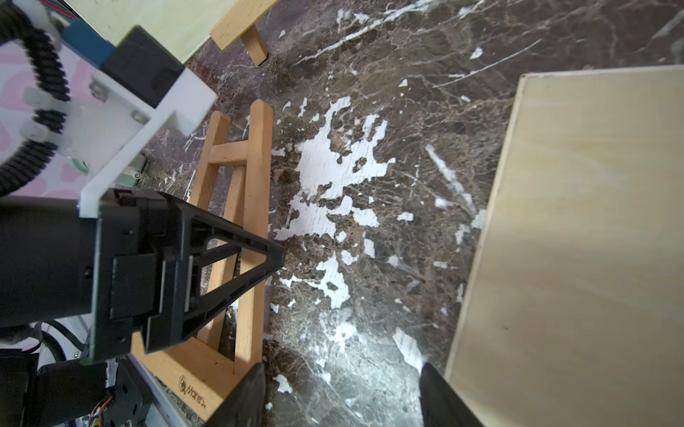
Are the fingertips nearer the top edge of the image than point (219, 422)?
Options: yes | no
yes

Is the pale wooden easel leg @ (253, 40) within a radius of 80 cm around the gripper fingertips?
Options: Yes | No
Yes

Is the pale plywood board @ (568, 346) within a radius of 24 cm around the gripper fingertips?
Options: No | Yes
Yes

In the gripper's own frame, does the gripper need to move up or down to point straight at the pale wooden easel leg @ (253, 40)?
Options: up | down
up

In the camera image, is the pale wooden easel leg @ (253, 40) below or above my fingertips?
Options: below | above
above

